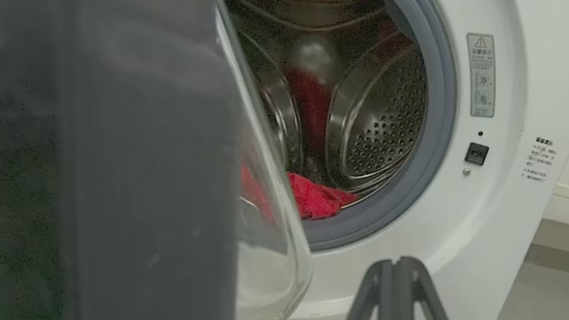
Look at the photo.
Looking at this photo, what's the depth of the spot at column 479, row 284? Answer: Roughly 496 millimeters.
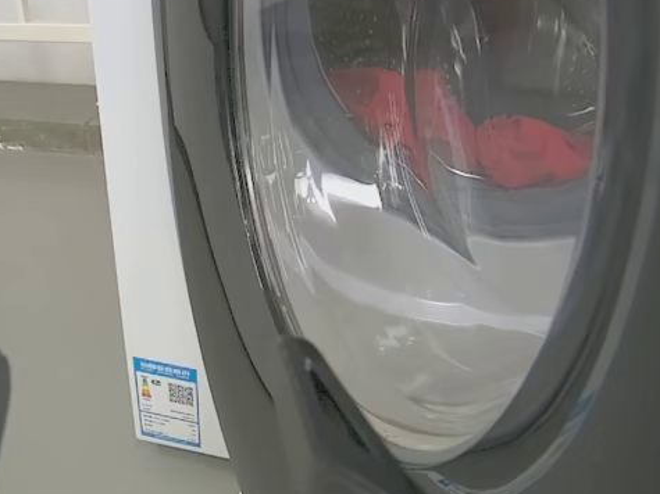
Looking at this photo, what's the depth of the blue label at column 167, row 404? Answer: Roughly 631 millimeters.
